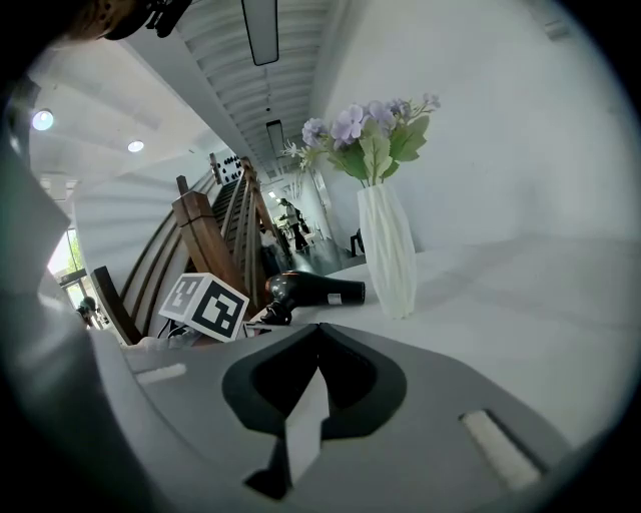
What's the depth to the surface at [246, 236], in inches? approximately 61.5 inches
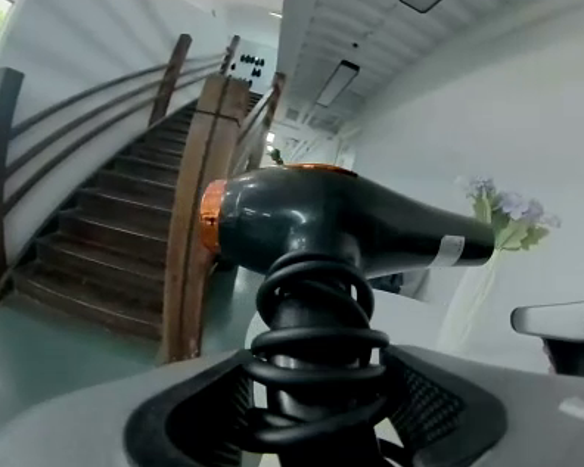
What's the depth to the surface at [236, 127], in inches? approximately 29.7 inches
